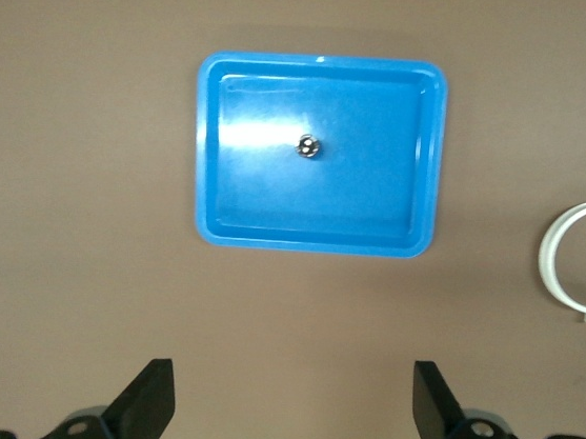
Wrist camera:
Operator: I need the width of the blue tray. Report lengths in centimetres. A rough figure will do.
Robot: 34 cm
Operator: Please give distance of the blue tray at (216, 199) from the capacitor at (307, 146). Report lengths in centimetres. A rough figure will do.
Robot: 16 cm
